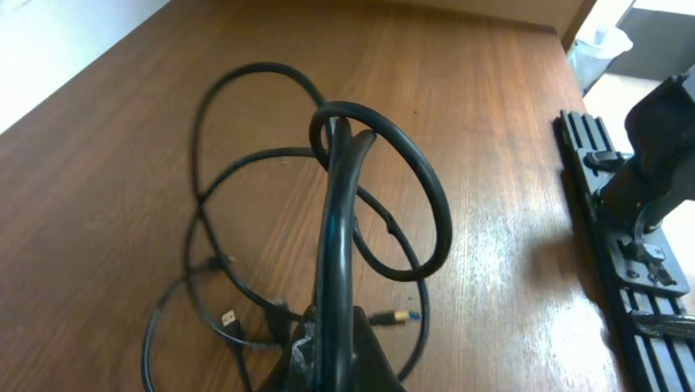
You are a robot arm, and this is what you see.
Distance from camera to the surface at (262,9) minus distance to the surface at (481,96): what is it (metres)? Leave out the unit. 0.147
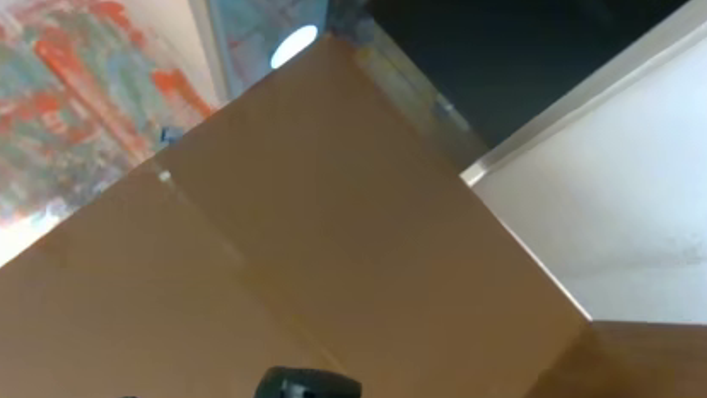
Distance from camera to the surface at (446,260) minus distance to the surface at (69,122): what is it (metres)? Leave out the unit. -1.369
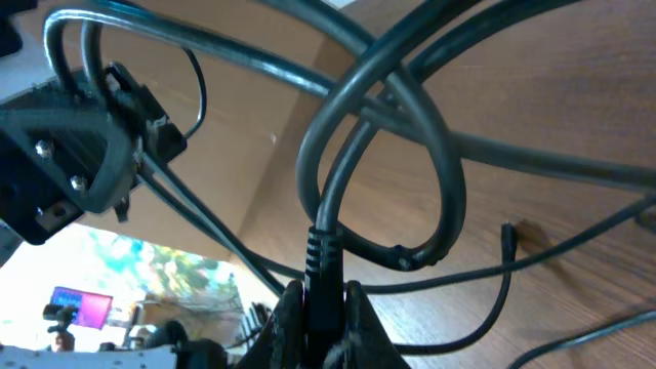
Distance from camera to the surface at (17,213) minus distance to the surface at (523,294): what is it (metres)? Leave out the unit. -0.100
